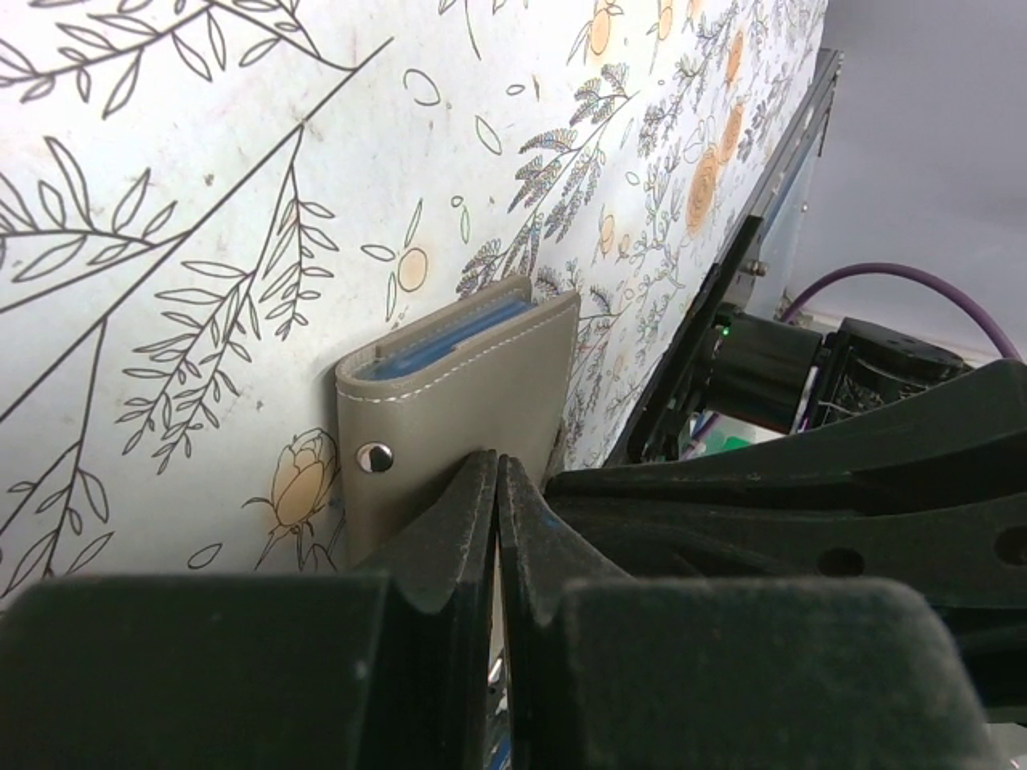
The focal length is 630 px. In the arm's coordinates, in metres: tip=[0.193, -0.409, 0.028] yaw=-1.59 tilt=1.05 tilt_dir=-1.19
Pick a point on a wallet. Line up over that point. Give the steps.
Wallet: at (466, 380)
Going straight down, the gripper lands at: (439, 445)
Offset right in the image ≈ -0.010 m (measured parallel to the ground, though from here the point appears right of the landing spot)
Offset up in the image ≈ 0.028 m
Image right, in the arm's axes = (cos(yaw), sin(yaw)) = (cos(-1.59), sin(-1.59)) = (-0.019, -1.000)
Image up, in the arm's axes = (-sin(yaw), cos(yaw)) = (1.000, -0.019)
Move = offset right * image right + offset up * image up = -0.010 * (-0.019, -1.000) + 0.028 * (1.000, -0.019) = (0.028, 0.009) m
New position = tip + move = (0.193, -0.409) + (0.028, 0.009) = (0.221, -0.400) m
Distance to move = sqrt(0.028^2 + 0.009^2) = 0.029 m
Already lined up (within 0.02 m)? 0.029 >= 0.02, so no
